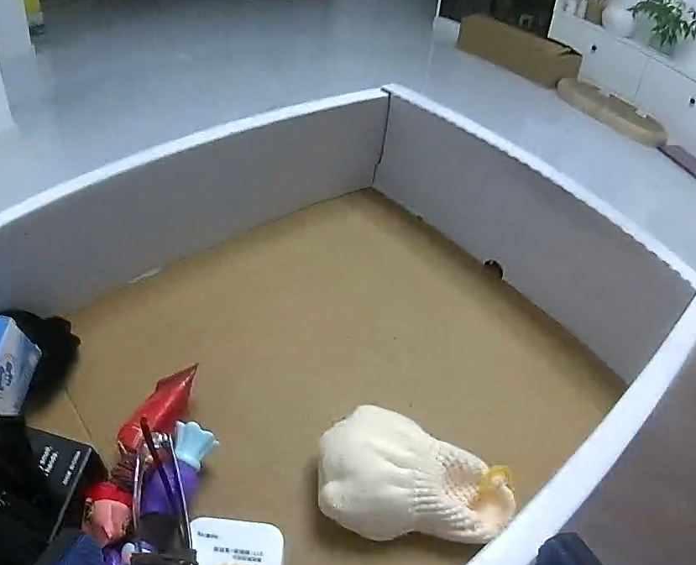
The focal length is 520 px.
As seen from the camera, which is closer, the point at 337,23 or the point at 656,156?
the point at 656,156

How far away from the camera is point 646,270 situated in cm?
23.1

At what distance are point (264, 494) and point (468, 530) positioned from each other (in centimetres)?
8.1

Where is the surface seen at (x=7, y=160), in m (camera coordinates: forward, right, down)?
(1.551, -1.199, -0.503)

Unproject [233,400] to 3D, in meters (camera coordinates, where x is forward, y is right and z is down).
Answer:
(0.219, -0.050, 0.051)

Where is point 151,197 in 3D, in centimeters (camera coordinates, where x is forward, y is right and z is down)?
(24.6, -9.7, -4.6)

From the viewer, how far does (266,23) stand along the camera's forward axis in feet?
9.215

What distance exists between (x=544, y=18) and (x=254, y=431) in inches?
127.42

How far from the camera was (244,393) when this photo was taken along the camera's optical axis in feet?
0.731

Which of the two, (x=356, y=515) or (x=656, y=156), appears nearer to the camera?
(x=356, y=515)

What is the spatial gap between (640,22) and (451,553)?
10.187 feet

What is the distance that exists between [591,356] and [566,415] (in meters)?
0.051

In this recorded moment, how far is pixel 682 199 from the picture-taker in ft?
6.084

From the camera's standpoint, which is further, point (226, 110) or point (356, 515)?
point (226, 110)

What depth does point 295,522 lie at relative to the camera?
18.1cm

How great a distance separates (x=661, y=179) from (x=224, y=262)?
7.409 ft

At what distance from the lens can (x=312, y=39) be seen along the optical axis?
2608mm

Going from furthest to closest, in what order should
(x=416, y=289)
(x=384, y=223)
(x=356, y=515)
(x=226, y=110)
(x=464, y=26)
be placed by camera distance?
(x=464, y=26), (x=226, y=110), (x=384, y=223), (x=416, y=289), (x=356, y=515)

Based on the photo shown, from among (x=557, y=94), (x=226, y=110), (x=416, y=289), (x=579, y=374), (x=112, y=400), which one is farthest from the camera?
(x=557, y=94)

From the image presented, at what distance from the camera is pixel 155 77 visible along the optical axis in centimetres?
211.0

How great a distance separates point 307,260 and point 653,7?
9.880ft

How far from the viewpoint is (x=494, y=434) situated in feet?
0.725

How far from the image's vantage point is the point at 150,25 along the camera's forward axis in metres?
2.797
